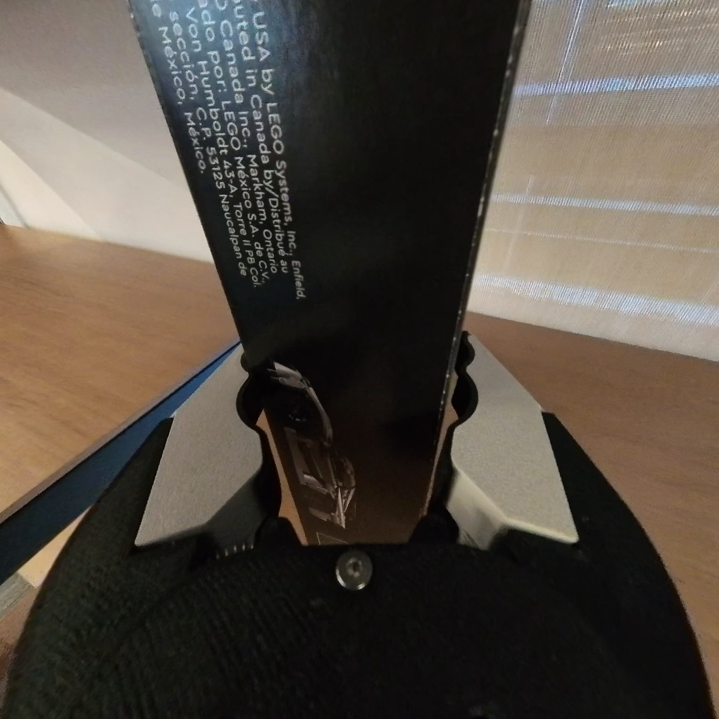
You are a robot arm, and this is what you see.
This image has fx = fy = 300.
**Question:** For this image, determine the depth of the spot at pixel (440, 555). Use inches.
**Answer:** 2.0

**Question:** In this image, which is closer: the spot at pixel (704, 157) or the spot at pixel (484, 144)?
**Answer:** spot at pixel (484, 144)

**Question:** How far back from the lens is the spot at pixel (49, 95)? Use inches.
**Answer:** 25.8

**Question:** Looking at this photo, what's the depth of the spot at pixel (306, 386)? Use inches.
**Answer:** 3.7

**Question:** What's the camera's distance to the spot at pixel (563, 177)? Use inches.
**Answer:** 14.8

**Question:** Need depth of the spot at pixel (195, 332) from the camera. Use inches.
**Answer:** 18.7

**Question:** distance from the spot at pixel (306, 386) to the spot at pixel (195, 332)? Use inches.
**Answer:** 17.9

